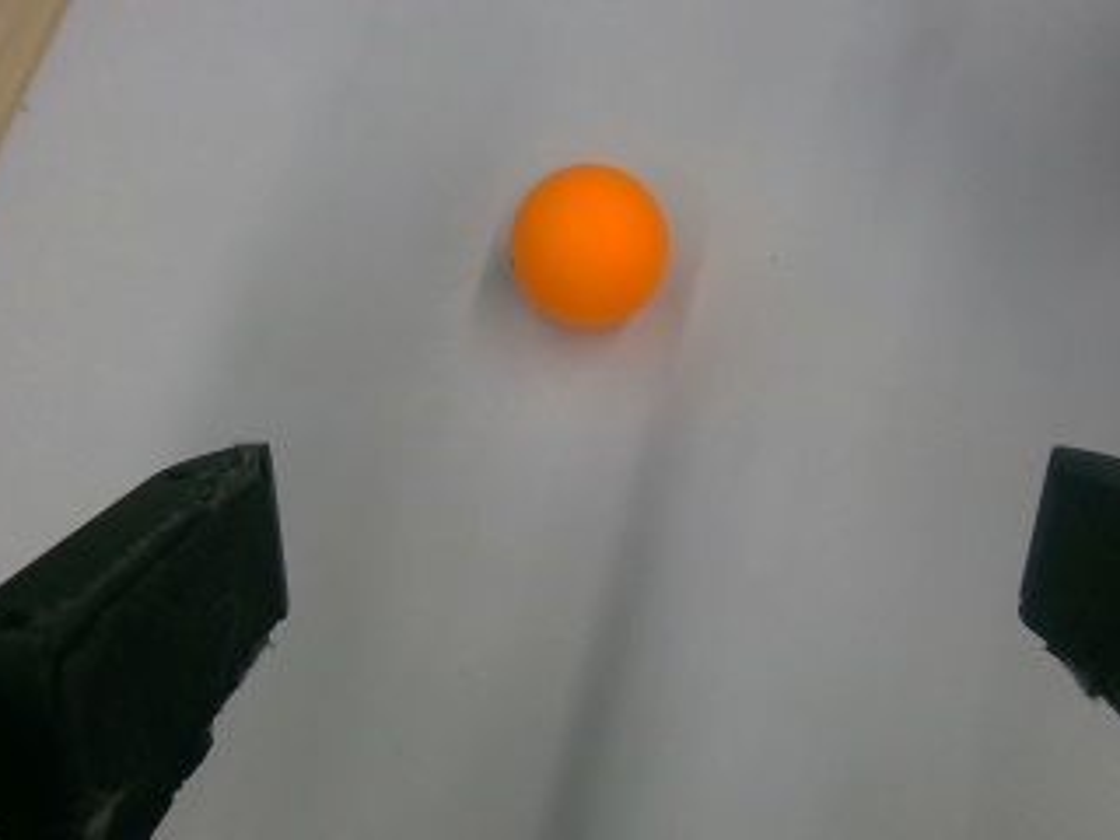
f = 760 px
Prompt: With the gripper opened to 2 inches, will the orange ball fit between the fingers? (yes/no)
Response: Yes

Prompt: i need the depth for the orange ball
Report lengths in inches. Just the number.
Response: 7.1

